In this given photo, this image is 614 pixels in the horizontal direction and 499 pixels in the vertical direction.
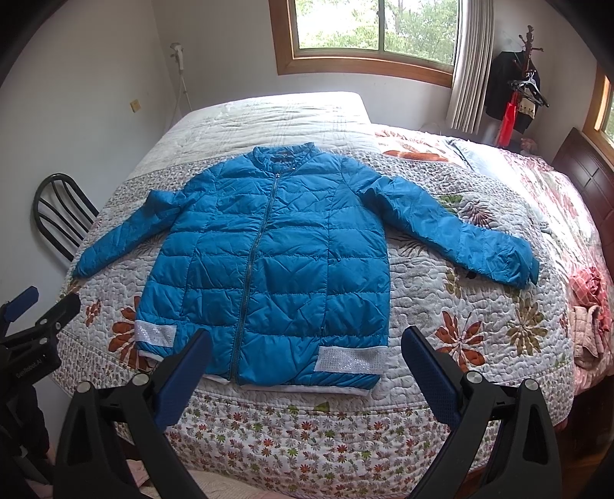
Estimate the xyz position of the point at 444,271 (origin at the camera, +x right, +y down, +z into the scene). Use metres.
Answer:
(0.274, 0.021, 0.413)

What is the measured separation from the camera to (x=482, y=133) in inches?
59.00

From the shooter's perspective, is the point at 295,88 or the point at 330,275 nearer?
the point at 330,275

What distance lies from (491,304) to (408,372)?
0.756 feet

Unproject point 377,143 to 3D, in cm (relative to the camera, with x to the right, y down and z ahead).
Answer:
(23.0, -38.3, 67.9)

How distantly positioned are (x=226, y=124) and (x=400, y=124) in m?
1.560

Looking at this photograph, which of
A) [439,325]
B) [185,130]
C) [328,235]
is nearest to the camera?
[439,325]

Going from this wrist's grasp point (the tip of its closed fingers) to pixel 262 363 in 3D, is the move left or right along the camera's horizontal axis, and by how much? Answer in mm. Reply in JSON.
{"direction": "left", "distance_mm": 70}

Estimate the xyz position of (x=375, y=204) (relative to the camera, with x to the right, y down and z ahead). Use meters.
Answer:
(0.150, -0.124, 0.493)

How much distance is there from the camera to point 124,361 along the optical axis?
34.5 centimetres

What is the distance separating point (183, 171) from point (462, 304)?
2.891 feet

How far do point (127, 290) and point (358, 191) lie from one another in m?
0.598

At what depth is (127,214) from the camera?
2.009 feet

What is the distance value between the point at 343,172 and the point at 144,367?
63.1cm

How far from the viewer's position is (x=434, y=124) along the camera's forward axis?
1.635m

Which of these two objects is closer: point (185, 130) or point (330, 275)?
point (330, 275)

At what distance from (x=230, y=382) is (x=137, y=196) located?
71.9 cm

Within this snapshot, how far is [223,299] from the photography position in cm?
39.3

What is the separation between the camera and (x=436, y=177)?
58.3cm

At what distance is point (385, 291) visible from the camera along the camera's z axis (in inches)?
15.08

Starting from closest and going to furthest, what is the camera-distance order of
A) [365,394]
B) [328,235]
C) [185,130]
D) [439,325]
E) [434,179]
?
[365,394] < [439,325] < [328,235] < [434,179] < [185,130]

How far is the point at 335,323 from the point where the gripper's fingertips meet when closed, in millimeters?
245

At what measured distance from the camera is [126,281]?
0.458 metres

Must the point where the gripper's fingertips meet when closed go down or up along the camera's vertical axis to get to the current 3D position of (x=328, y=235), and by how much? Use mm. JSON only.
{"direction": "up", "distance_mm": 86}

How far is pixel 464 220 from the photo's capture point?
49.4cm

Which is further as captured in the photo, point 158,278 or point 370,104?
point 370,104

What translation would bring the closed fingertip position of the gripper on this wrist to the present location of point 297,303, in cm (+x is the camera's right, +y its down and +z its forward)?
(-1.7, 3.2, 25.2)
